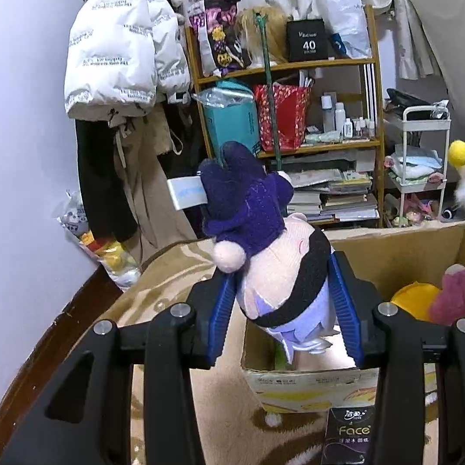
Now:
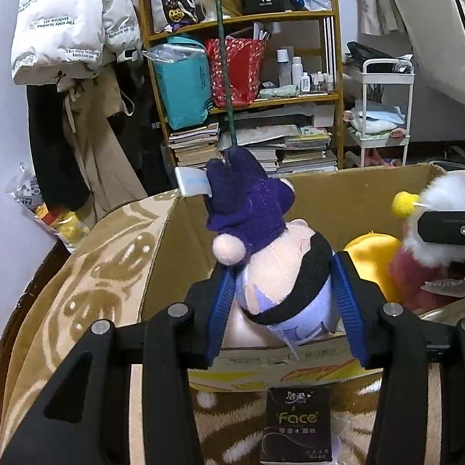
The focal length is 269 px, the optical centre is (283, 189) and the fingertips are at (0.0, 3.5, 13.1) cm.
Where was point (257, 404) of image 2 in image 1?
[318, 422]
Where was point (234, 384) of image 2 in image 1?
[303, 405]
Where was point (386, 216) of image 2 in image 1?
[426, 268]
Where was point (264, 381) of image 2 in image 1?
[330, 402]
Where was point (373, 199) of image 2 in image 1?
[416, 251]
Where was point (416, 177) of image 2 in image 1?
[452, 235]
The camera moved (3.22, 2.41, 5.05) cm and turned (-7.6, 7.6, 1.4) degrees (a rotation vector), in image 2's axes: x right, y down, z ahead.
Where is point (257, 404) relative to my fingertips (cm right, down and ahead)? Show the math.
Same point in image 1: (318, 422)
Lens distortion: too large to triangulate
Estimated depth ≈ 16.2 cm
Right of the camera ≈ -2.0 cm
Down from the camera ≈ 17.1 cm
Offset = (right, down, depth) − fingertips = (-2.0, 17.1, 16.2) − (0.0, 3.5, 13.1) = (-2.0, 13.6, 3.1) cm
Between the fingers? no
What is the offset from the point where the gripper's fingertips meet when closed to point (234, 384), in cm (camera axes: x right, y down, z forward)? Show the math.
Same point in image 1: (303, 405)
Lens distortion: too large to triangulate
Estimated depth ≈ 15.3 cm
Right of the camera ≈ -3.5 cm
Down from the camera ≈ 14.0 cm
Offset = (right, down, depth) − fingertips = (-3.5, 14.0, 15.3) − (0.0, 3.5, 13.1) = (-3.5, 10.5, 2.2) cm
Between the fingers? no
